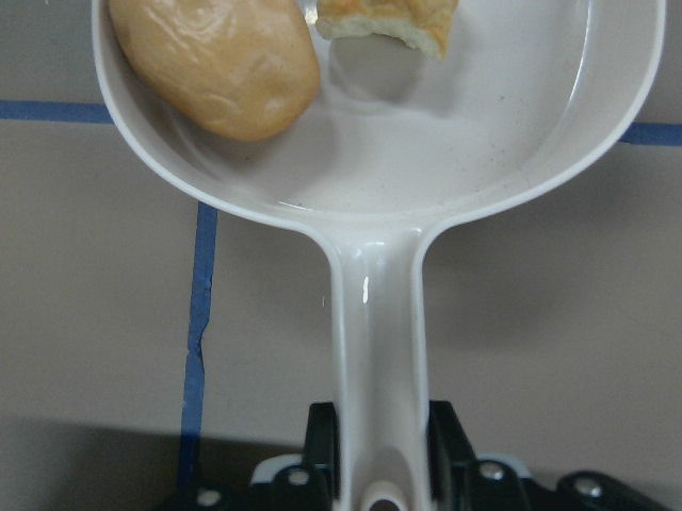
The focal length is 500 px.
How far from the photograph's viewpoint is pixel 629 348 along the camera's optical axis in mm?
224

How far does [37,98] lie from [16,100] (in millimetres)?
12

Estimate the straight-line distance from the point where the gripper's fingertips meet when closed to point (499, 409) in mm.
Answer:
92

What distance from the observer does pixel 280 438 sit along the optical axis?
239mm

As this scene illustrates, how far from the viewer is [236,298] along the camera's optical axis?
0.243 metres

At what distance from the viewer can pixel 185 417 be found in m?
0.244

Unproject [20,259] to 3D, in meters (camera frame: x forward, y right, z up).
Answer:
(0.256, -0.167, -0.002)

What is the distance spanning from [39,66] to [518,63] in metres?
0.240

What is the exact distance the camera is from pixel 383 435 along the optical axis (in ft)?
0.488

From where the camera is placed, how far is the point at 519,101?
220 mm

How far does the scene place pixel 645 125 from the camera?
226 millimetres

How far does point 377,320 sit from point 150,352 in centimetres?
14.2

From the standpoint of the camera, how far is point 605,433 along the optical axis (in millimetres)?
224

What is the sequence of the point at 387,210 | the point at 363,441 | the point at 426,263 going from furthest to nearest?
the point at 426,263 → the point at 387,210 → the point at 363,441

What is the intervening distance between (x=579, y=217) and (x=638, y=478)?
12.1 centimetres

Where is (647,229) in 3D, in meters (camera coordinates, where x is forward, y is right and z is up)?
(0.224, 0.138, 0.012)

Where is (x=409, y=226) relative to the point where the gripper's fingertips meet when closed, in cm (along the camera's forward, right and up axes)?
(0.6, 1.1, 6.8)

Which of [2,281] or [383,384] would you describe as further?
[2,281]

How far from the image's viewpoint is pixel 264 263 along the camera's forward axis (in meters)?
0.242

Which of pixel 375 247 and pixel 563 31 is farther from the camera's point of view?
pixel 563 31

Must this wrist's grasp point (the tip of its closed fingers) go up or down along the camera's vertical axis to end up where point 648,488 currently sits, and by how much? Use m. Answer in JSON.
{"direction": "down", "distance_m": 0.047}

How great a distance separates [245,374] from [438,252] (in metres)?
0.110

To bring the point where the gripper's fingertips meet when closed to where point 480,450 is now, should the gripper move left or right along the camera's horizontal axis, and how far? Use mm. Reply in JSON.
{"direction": "right", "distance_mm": 51}

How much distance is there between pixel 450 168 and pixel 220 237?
0.115 m

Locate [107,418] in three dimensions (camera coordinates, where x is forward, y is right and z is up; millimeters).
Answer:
(249, -119, -82)

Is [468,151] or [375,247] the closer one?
[375,247]

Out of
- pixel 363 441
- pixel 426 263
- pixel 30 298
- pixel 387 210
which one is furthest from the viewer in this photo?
pixel 30 298
